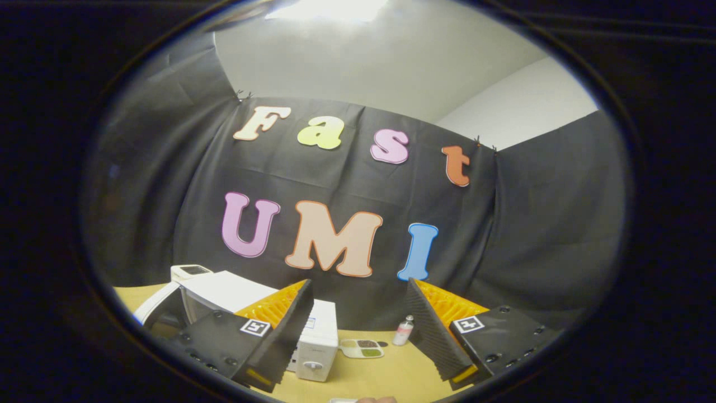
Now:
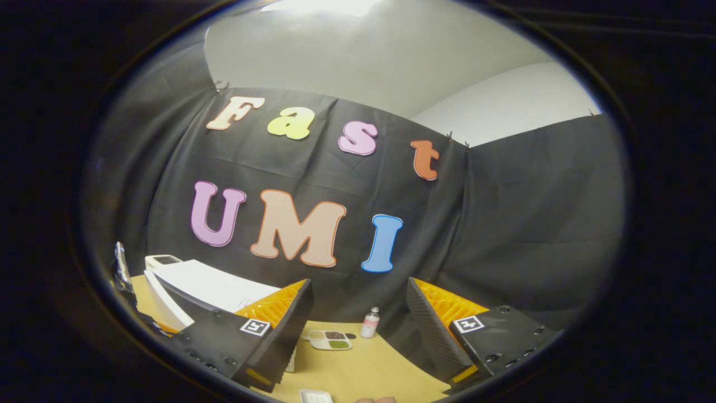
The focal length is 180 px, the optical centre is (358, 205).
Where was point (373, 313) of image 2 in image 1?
[408, 321]
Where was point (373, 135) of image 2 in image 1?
[405, 143]
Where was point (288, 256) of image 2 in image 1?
[324, 267]
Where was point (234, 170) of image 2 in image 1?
[266, 181]
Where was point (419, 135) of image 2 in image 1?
[448, 141]
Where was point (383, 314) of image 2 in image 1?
[416, 323]
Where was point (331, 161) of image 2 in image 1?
[364, 170]
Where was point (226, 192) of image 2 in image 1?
[258, 204]
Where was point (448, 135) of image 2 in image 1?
[476, 140]
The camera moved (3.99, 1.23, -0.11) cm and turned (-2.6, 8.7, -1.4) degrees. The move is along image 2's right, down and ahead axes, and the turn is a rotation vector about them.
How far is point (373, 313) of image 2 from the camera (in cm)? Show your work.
Same point in image 1: (408, 321)
Lens distortion: too large to triangulate
Depth ≈ 64.5 cm
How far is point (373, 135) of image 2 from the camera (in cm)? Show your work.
Same point in image 1: (405, 143)
Lens distortion: too large to triangulate
Depth ≈ 93.1 cm
